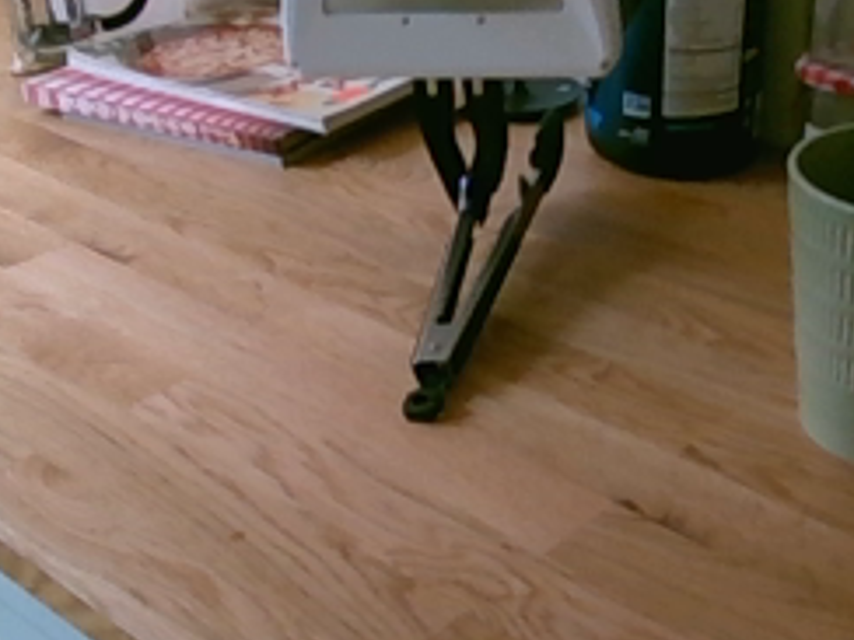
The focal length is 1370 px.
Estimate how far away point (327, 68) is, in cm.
81.8
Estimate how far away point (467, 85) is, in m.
0.819
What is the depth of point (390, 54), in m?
0.808
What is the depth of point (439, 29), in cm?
79.6
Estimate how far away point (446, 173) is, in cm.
85.0
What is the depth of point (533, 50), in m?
0.794
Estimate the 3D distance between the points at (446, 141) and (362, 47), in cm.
7.5
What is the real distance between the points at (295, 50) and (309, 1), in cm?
3.2
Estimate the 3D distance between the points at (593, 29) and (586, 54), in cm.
1.6
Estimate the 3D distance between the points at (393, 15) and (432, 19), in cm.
2.3
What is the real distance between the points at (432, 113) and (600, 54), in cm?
11.3
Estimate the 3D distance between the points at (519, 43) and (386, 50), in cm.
8.0
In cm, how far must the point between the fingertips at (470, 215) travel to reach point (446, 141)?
5.5
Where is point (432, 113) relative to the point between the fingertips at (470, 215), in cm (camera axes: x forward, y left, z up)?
-4.4, 2.0, 5.6
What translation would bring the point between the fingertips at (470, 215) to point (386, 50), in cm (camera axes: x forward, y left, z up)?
-6.8, 4.4, 8.8
